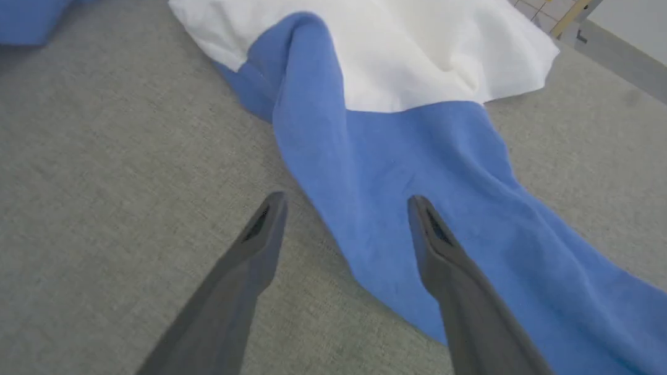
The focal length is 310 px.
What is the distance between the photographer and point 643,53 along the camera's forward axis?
27.91 inches

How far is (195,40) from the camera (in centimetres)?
16.8

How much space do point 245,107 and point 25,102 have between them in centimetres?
11.1

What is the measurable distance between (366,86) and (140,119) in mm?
121

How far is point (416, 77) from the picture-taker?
16.8cm

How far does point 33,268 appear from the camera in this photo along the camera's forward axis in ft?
0.416

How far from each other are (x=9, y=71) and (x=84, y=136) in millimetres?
64

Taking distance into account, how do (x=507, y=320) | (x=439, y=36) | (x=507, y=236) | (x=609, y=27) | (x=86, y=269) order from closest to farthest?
(x=507, y=320) → (x=86, y=269) → (x=507, y=236) → (x=439, y=36) → (x=609, y=27)

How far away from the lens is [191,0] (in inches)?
6.62

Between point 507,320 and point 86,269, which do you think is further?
point 86,269

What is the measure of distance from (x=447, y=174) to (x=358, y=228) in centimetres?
6.1

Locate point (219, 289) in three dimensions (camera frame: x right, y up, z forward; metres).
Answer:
(-0.025, -0.022, 0.067)

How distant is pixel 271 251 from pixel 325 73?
8.8 centimetres

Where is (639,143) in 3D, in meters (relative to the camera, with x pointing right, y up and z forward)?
(0.213, 0.030, 0.201)

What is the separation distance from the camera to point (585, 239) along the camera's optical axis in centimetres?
16.1

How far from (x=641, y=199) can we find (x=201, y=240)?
255 millimetres

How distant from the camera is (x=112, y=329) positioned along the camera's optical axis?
0.123 meters

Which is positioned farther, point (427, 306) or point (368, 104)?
point (368, 104)

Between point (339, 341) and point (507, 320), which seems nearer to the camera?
point (507, 320)

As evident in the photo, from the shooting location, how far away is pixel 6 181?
13.6 centimetres

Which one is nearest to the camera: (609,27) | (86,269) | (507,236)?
(86,269)

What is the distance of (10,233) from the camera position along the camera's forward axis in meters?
0.130

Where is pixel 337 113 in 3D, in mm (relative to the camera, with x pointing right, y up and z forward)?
(2, 33, 136)
